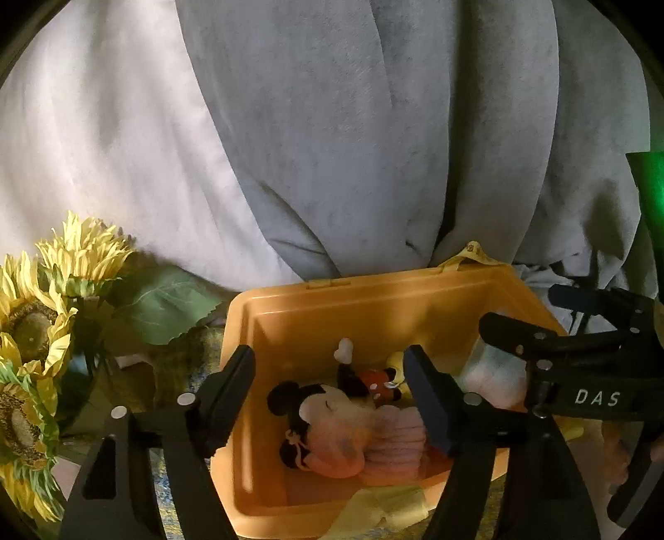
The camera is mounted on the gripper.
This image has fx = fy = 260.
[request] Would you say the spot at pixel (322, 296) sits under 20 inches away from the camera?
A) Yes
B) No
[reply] A) Yes
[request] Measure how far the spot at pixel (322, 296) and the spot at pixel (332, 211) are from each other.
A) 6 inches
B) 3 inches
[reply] B) 3 inches
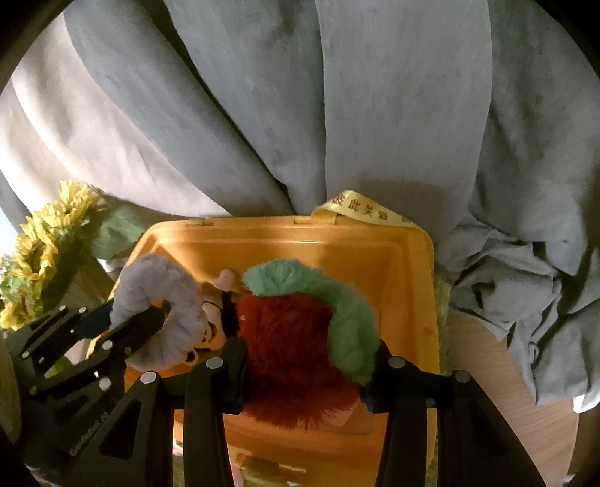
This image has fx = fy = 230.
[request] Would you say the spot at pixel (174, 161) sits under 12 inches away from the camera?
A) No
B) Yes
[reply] B) Yes
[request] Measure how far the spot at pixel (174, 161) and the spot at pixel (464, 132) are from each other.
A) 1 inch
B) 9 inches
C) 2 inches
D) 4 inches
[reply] B) 9 inches
